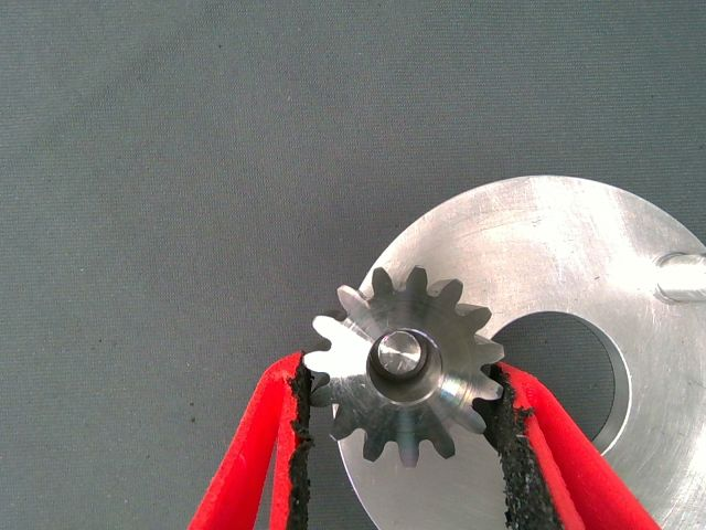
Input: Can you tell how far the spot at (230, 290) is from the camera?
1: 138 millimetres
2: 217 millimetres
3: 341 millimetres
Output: 1
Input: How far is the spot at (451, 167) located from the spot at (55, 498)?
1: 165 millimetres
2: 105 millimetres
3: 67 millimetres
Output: 1
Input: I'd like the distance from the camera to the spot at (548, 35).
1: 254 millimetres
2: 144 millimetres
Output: 2
